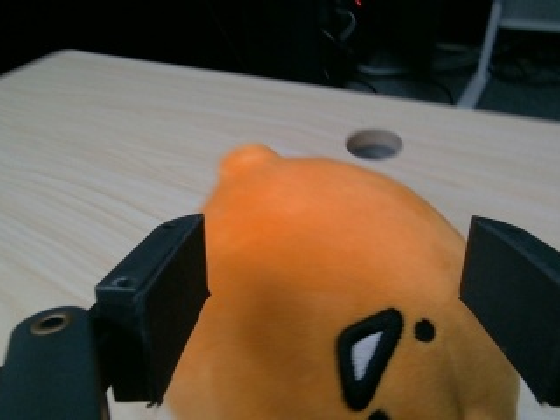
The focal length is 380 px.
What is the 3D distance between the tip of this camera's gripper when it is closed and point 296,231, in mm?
9

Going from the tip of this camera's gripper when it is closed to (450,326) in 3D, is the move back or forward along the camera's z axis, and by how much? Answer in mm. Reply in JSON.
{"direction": "back", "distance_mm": 19}

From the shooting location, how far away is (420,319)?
9.4cm

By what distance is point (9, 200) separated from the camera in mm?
342

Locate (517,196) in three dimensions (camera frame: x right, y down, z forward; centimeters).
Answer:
(17.1, -0.9, 26.5)

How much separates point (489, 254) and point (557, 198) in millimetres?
228

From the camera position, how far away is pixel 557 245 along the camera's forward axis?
9.05 inches

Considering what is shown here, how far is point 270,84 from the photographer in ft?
1.453

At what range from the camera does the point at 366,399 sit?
0.088m

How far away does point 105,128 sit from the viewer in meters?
0.415

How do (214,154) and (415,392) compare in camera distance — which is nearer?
(415,392)

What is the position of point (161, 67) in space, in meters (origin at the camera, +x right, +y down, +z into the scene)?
(-0.160, -0.194, 0.524)

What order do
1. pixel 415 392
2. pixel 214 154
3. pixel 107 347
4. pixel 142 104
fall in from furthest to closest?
pixel 142 104
pixel 214 154
pixel 415 392
pixel 107 347

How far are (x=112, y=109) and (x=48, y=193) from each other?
14.6 centimetres

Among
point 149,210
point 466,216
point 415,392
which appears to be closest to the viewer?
point 415,392

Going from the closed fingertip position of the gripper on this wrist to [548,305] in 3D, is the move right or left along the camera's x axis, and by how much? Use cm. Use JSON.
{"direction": "right", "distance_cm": 3.5}

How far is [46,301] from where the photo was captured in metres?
0.253

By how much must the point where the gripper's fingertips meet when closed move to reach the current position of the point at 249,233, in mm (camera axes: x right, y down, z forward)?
(-23, 1, 4)

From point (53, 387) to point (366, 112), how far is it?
36.3 centimetres

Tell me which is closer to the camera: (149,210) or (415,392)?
(415,392)

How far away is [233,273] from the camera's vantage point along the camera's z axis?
110 mm

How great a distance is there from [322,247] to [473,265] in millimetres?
38

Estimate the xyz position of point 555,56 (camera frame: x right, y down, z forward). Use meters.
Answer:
(1.198, -0.666, 1.586)

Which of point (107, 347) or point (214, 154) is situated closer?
point (107, 347)

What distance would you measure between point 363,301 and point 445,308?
0.021 m

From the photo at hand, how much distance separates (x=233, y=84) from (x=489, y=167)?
0.971 ft

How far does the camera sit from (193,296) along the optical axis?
0.287 ft
